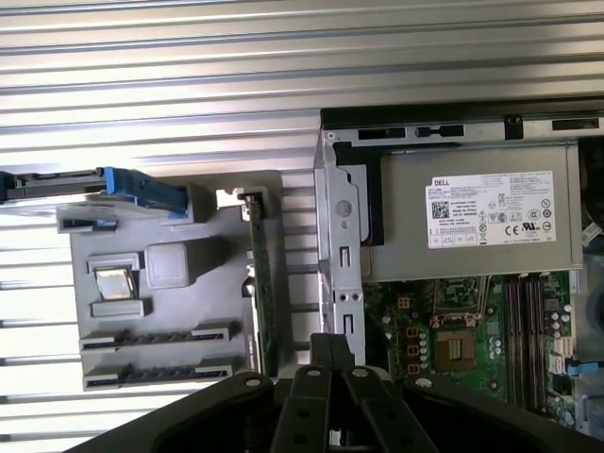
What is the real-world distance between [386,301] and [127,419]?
0.968 feet

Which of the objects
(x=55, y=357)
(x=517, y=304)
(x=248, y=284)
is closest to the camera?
(x=248, y=284)

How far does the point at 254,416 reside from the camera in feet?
0.336

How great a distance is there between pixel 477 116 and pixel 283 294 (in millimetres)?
242

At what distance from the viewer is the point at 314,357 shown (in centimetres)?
13.6

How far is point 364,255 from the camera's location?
22.2 cm

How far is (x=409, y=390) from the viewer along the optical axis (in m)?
0.104

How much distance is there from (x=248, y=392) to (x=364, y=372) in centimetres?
3.8

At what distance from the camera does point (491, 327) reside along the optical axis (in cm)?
36.5

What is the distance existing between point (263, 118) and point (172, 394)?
11.72 inches

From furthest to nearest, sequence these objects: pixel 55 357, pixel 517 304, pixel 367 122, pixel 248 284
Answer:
pixel 55 357 > pixel 517 304 > pixel 248 284 > pixel 367 122

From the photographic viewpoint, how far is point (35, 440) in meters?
0.386

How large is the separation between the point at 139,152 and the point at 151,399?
255mm

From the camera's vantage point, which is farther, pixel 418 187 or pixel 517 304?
pixel 517 304

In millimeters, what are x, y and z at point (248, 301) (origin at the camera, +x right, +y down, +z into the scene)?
(-44, 58, 302)

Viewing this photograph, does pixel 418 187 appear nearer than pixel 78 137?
Yes

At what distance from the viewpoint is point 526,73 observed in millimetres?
370

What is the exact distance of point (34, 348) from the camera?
1.257 ft

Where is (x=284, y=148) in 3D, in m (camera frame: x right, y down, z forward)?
(-0.018, -0.082, 0.377)

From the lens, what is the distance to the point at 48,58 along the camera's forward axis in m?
0.379

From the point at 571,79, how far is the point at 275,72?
29.7 centimetres

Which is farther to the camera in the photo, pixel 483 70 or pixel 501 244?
pixel 483 70

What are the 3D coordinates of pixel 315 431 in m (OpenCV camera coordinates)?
(0.003, 0.044, 0.080)
